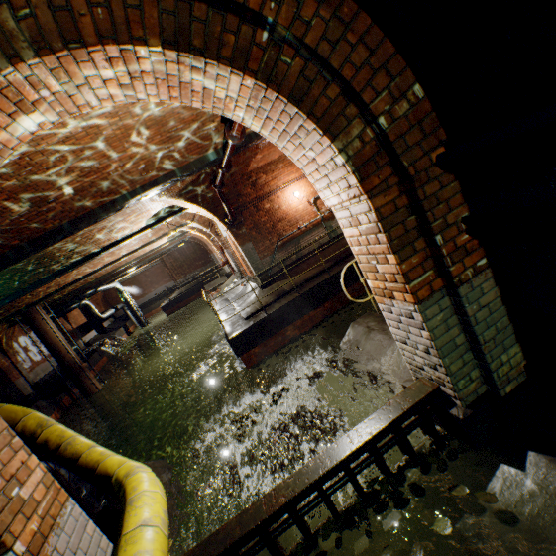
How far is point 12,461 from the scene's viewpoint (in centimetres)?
229

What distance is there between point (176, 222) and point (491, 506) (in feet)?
51.4

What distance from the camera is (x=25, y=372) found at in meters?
19.6

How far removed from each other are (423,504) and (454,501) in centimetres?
26

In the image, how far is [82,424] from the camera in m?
18.4

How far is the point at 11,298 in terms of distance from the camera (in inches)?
412

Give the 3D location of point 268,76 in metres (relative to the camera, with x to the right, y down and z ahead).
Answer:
(-0.06, -1.31, 2.14)

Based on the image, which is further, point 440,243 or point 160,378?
point 160,378

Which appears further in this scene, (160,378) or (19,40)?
(160,378)

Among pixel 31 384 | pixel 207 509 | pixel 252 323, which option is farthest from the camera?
pixel 31 384

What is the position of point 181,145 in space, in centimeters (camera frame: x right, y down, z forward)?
(-180, -249, 614)

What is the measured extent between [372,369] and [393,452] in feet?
4.74

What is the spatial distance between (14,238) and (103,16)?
5.56 m

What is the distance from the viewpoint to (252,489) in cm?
396

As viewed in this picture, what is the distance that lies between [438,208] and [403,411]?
5.99 feet

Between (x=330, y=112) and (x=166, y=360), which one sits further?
(x=166, y=360)

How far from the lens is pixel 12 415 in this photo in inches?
193

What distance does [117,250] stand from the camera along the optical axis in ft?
48.7

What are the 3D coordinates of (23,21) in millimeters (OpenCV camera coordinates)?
(-1354, -1363, 1782)

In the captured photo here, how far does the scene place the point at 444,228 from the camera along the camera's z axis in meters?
2.40

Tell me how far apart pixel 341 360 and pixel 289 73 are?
14.2 feet

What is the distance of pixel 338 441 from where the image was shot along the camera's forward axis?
9.62 feet

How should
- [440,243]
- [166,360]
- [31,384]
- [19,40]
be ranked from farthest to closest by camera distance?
[166,360]
[31,384]
[440,243]
[19,40]
